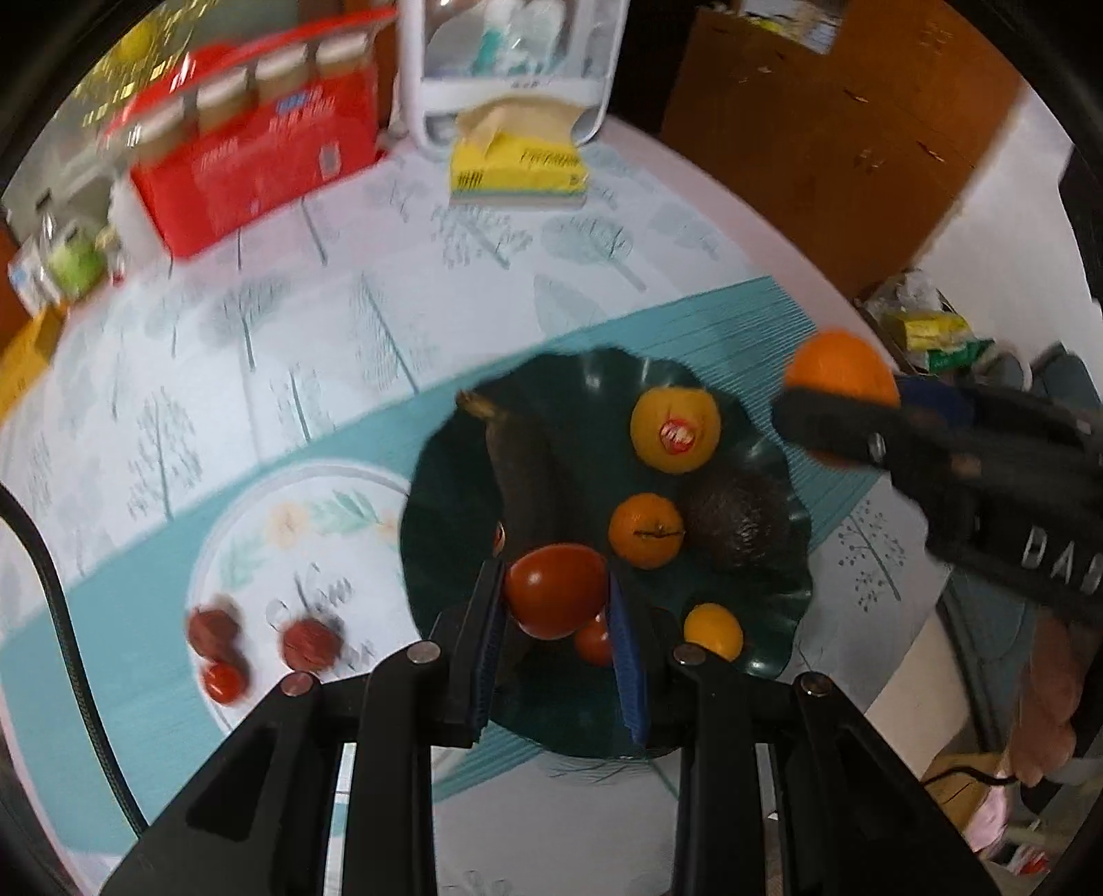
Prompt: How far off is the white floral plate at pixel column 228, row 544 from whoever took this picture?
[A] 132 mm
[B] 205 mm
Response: [B] 205 mm

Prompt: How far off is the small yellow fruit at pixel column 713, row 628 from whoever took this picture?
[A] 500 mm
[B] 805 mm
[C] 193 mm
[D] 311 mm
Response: [C] 193 mm

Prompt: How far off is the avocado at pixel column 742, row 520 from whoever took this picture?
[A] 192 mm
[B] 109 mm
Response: [A] 192 mm

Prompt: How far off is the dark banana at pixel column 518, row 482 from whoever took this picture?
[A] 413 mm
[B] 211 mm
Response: [B] 211 mm

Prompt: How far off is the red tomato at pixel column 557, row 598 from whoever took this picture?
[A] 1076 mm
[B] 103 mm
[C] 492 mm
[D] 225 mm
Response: [B] 103 mm

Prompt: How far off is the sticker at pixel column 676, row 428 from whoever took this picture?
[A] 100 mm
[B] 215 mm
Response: [B] 215 mm

